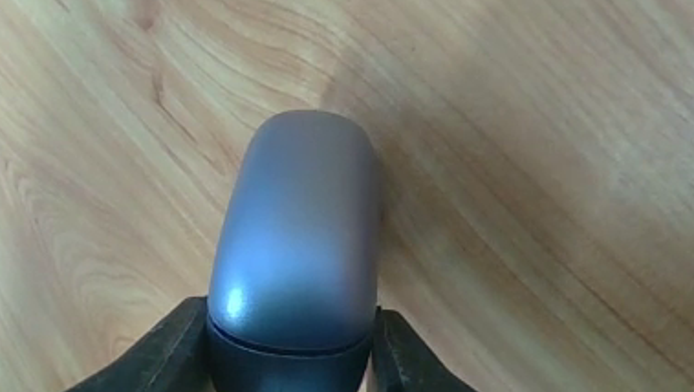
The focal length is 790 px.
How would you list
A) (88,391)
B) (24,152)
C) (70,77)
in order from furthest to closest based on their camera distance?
(24,152)
(70,77)
(88,391)

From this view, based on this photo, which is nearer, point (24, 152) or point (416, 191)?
point (416, 191)

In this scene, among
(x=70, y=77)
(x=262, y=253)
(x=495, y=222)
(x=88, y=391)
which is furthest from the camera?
(x=70, y=77)

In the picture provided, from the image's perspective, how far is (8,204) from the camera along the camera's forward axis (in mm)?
317

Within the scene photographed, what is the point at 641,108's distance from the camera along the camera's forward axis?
0.409ft

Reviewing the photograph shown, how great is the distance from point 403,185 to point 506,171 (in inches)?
0.99

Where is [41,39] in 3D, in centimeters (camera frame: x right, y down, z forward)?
(-10.8, -5.5, 27.6)

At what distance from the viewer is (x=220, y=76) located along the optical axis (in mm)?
202

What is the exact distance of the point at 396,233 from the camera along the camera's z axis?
16.5 cm

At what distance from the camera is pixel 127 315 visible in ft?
0.841

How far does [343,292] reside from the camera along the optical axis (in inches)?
4.69

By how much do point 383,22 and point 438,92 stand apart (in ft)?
0.064

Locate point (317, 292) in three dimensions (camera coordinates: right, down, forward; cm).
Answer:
(-0.4, 1.5, 11.8)

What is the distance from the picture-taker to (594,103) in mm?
130

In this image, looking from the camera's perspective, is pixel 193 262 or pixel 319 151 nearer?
pixel 319 151

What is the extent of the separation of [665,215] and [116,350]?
0.651ft

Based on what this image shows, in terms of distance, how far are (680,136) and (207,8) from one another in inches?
4.94

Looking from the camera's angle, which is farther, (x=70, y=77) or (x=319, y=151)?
(x=70, y=77)

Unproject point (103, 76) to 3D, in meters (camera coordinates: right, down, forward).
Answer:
(-0.077, -0.038, 0.247)

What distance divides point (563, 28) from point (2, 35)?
9.44 inches

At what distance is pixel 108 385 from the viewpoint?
0.327 ft

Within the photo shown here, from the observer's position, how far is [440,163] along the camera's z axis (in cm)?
15.4

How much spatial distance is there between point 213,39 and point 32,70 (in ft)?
0.376
